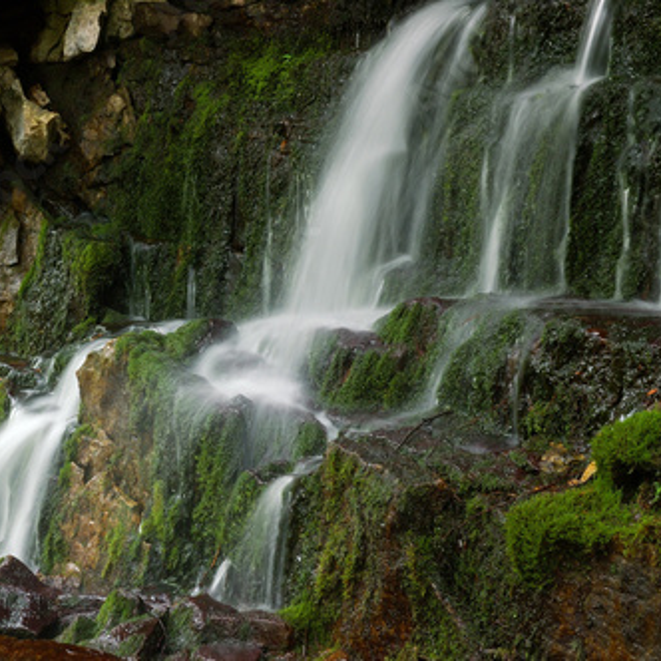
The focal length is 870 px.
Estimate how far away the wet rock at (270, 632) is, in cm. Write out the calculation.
Endpoints: (241, 613), (291, 643)
Actual size ≈ 36.1 cm
Size in pixels = √((291 − 241)² + (643 − 613)²) = 58 px
Distance = focal length × actual size / size in pixels = 870 × 36.1 / 58 = 541.5 cm
